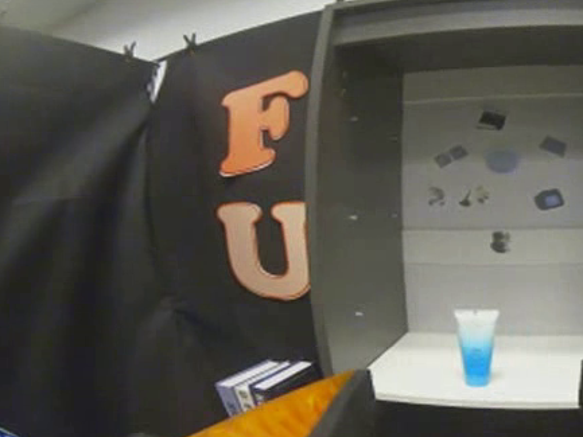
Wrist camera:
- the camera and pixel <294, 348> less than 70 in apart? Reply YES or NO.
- YES.
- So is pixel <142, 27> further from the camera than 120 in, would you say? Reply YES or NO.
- NO.
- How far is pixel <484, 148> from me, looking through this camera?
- Around 28.4 in.
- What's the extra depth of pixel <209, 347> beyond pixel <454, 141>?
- It's 15.5 in farther away.
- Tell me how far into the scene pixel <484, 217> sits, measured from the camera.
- The depth is 28.6 in.
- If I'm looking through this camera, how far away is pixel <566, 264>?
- It's 25.8 in away.
